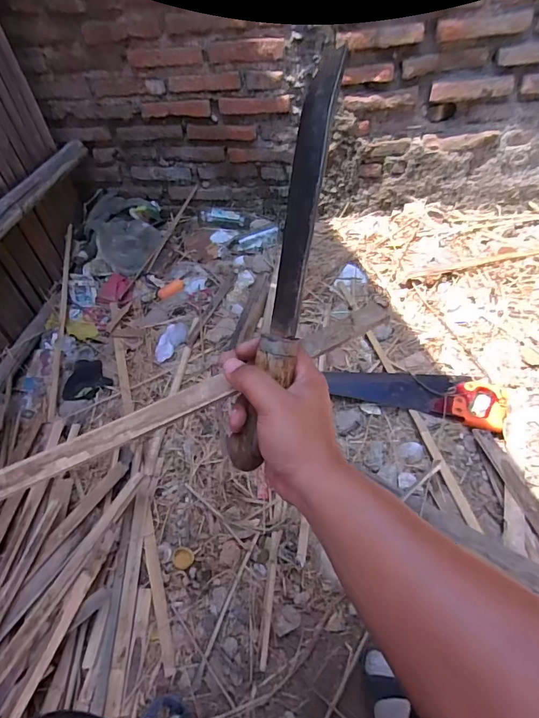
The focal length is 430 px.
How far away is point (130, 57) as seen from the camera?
3.870 ft

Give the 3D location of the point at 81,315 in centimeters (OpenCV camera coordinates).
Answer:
(-52.6, -12.1, 121.3)

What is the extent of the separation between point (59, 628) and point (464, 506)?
702mm

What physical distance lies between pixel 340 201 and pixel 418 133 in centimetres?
28.5

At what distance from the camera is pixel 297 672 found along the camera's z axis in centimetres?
68.8

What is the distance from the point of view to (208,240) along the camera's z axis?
138.4cm

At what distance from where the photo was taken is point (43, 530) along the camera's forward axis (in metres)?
0.760

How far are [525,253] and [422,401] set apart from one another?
604 millimetres

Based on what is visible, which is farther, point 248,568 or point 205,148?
point 205,148

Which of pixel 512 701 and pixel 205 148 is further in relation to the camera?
pixel 205 148

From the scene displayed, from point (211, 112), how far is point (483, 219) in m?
0.888

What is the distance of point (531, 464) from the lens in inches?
33.74

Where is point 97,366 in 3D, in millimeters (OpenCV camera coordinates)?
(-437, 20, 1103)

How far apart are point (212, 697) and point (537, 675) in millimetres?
621

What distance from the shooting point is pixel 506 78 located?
115.7 cm

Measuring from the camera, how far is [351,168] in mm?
1313

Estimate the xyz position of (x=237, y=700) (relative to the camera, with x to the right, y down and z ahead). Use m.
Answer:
(-0.050, 0.524, 0.664)

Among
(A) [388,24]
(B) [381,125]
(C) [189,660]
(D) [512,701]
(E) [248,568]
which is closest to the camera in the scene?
(D) [512,701]

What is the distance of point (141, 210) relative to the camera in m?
1.459

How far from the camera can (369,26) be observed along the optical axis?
3.504 ft

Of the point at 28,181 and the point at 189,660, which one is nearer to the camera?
the point at 189,660

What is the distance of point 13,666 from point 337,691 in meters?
0.488

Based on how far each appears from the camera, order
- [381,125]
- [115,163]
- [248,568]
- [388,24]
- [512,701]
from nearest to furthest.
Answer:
1. [512,701]
2. [248,568]
3. [388,24]
4. [381,125]
5. [115,163]
